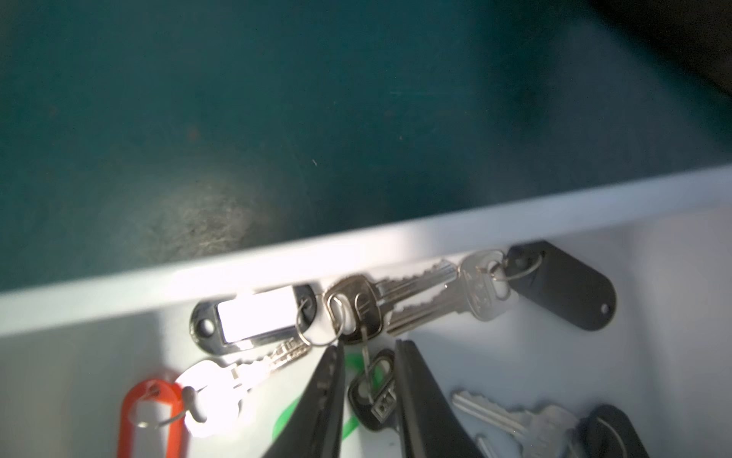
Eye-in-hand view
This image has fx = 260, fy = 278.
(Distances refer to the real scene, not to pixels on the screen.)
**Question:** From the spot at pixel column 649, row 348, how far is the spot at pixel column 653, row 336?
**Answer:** 0.5 cm.

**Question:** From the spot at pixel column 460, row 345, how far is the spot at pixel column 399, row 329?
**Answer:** 2.6 cm.

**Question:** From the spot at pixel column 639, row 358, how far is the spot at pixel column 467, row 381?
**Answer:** 7.4 cm.

